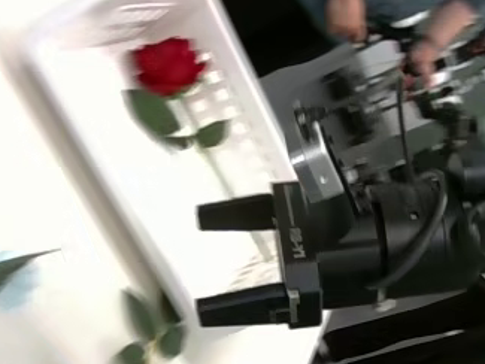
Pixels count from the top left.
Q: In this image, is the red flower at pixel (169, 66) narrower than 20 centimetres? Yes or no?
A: Yes.
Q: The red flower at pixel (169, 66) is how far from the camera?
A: 69.2 centimetres.
